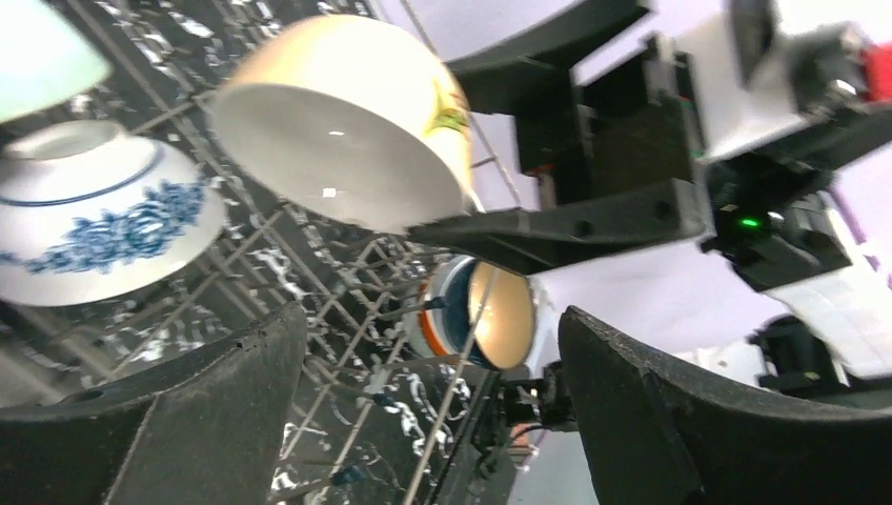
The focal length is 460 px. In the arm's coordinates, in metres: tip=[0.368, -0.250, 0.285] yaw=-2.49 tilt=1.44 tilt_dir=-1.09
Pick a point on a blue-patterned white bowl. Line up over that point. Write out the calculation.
Blue-patterned white bowl: pixel (113, 213)
Spot straight below the gripper: (110, 397)
Gap right in the image ≈ -0.063 m
Gap up in the image ≈ 0.059 m
Image right, in the arm's axes = (cos(yaw), sin(yaw)) = (cos(-2.49), sin(-2.49)) = (-0.795, -0.606)
Image up, in the arm's axes = (-sin(yaw), cos(yaw)) = (0.606, -0.795)
Move = gap right × image right + gap up × image up = -0.063 × (-0.795, -0.606) + 0.059 × (0.606, -0.795) = (0.086, -0.009) m
Target = tip + move = (0.368, -0.250) + (0.086, -0.009) = (0.454, -0.259) m
Distance to move = √(0.086² + (-0.009)²) = 0.086 m
Lined up already (within 0.02 m)? 0.086 ≥ 0.02, so no
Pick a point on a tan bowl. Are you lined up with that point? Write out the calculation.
Tan bowl: pixel (369, 105)
Spot straight below the gripper: (110, 397)
Gap right in the image ≈ -0.035 m (measured in the arm's xy plane; from this camera angle, the point appears right of the landing spot)
Gap up in the image ≈ 0.062 m
Image right, in the arm's axes = (cos(yaw), sin(yaw)) = (cos(-2.49), sin(-2.49)) = (-0.795, -0.606)
Image up, in the arm's axes = (-sin(yaw), cos(yaw)) = (0.606, -0.795)
Move = gap right × image right + gap up × image up = -0.035 × (-0.795, -0.606) + 0.062 × (0.606, -0.795) = (0.065, -0.028) m
Target = tip + move = (0.368, -0.250) + (0.065, -0.028) = (0.433, -0.278) m
Distance to move = √(0.065² + (-0.028)²) = 0.071 m
Lined up (within 0.02 m)? 0.071 ≥ 0.02, so no
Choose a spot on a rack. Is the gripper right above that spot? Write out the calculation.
Rack: pixel (283, 257)
Spot straight below the gripper: (110, 397)
Gap right in the image ≈ 0.105 m
Gap up in the image ≈ 0.145 m
Image right, in the arm's axes = (cos(yaw), sin(yaw)) = (cos(-2.49), sin(-2.49)) = (-0.795, -0.606)
Image up, in the arm's axes = (-sin(yaw), cos(yaw)) = (0.606, -0.795)
Move = gap right × image right + gap up × image up = 0.105 × (-0.795, -0.606) + 0.145 × (0.606, -0.795) = (0.004, -0.179) m
Target = tip + move = (0.368, -0.250) + (0.004, -0.179) = (0.372, -0.429) m
Distance to move = √(0.004² + (-0.179)²) = 0.179 m
Lined up (within 0.02 m)? 0.179 ≥ 0.02, so no
